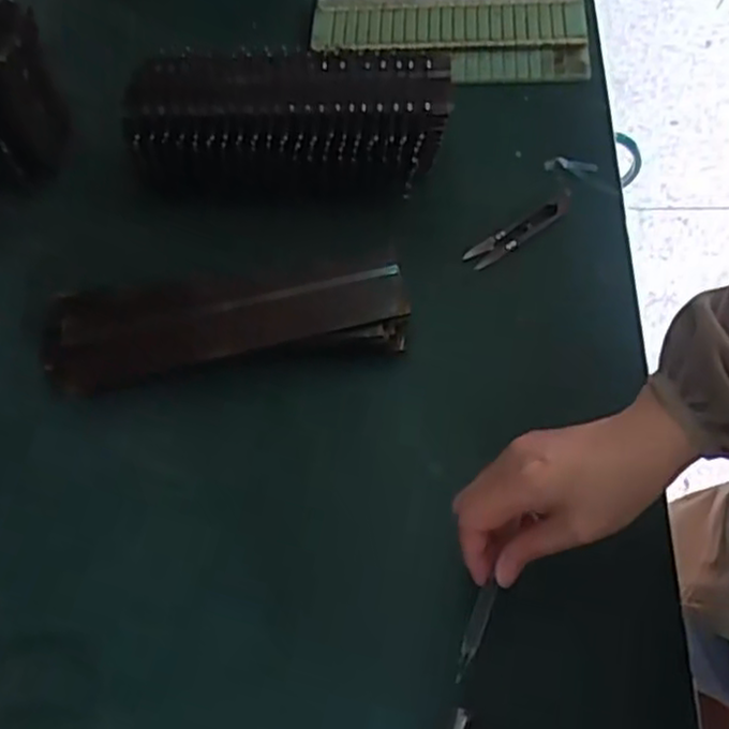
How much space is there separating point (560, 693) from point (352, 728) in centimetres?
13.3

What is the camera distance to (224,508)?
0.553m

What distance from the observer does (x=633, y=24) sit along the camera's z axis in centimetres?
179.0

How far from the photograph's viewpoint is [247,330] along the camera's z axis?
1.956 feet

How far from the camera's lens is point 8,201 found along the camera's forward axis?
2.307 feet

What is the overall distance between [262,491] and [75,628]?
0.515ft

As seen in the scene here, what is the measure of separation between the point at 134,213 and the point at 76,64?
6.36 inches

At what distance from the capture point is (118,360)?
595mm

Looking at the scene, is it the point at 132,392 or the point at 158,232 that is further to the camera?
the point at 158,232

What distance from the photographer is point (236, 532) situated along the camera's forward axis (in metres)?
0.546

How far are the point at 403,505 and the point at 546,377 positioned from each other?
0.153m

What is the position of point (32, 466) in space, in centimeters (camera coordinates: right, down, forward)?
(-25.0, 7.7, 58.6)

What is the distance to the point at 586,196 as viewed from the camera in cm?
66.7

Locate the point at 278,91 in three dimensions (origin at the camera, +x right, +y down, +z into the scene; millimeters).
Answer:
(-70, -222, 633)

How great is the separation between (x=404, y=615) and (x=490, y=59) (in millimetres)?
520

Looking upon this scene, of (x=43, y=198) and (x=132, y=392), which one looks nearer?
(x=132, y=392)

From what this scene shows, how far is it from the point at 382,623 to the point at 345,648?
2.9cm

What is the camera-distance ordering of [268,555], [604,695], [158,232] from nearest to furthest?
[604,695] < [268,555] < [158,232]

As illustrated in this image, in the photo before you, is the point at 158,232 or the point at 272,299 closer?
the point at 272,299

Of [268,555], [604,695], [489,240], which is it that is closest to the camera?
[604,695]

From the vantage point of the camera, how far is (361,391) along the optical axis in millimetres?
588

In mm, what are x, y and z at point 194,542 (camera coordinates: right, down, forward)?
(-120, 126, 549)

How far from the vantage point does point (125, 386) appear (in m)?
0.594
